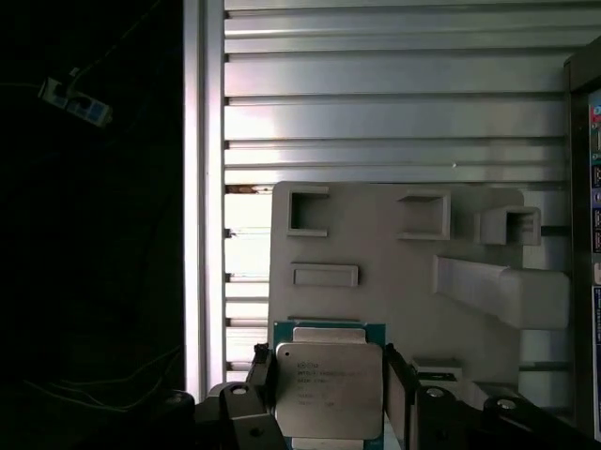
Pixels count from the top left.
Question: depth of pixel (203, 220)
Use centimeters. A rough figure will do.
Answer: Close to 34 cm.

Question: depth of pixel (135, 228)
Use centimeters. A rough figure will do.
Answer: Close to 115 cm.

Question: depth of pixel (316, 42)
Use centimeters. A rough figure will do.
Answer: Close to 33 cm.

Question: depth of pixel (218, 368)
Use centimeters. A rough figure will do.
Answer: Close to 33 cm.

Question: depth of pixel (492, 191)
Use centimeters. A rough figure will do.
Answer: Close to 32 cm.

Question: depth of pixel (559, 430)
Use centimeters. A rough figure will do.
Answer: Close to 9 cm.

